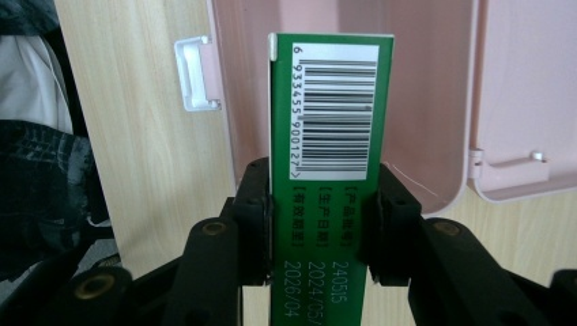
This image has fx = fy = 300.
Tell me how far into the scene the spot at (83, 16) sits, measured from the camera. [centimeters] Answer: 27.4 cm
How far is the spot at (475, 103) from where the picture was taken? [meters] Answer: 0.198 m
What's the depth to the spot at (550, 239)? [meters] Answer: 0.368 m
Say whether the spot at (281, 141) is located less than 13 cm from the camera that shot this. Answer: yes
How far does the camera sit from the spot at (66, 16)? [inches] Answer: 10.7 in
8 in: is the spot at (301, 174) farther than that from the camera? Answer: no
